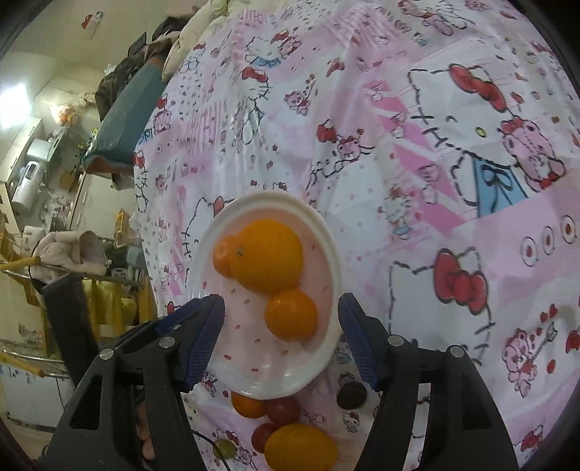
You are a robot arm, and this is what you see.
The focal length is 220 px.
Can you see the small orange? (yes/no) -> Yes.
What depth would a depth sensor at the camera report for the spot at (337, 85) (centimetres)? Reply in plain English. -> About 17.8 cm.
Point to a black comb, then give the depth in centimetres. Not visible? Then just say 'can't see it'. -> can't see it
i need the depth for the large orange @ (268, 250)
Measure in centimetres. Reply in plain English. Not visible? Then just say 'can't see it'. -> Looks like 16.9 cm.
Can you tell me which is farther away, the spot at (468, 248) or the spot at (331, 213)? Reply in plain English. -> The spot at (331, 213) is the more distant one.
